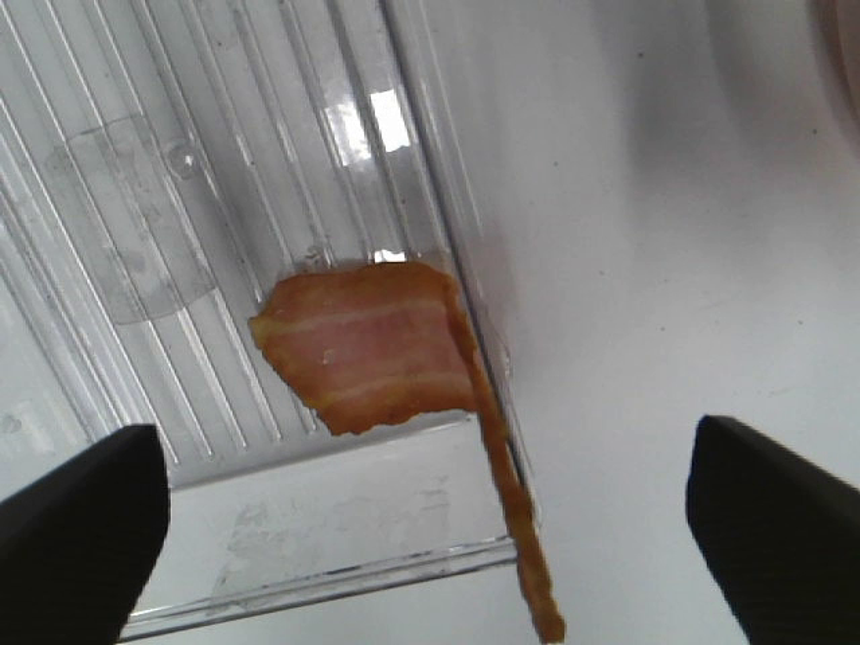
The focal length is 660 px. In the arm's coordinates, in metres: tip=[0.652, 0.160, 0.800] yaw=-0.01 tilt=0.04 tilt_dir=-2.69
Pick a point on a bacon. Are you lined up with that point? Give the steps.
Bacon: pixel (371, 350)
Where the gripper would land: (431, 324)
Gap right in the picture ≈ -0.017 m
Gap up in the picture ≈ -0.007 m
Picture right, in the arm's axes = (cos(yaw), sin(yaw)) = (cos(-0.01), sin(-0.01)) = (1.000, -0.010)
Picture up, in the arm's axes = (-sin(yaw), cos(yaw)) = (0.010, 1.000)
Move = gap right × picture right + gap up × picture up = -0.017 × (1.000, -0.010) + (-0.007) × (0.010, 1.000) = (-0.017, -0.007) m
Goal = tip + move = (0.652, 0.160) + (-0.017, -0.007) = (0.635, 0.153) m
Length of the move = √((-0.017)² + (-0.007)²) = 0.018 m
Lined up (within 0.02 m)? 0.018 < 0.02, so yes
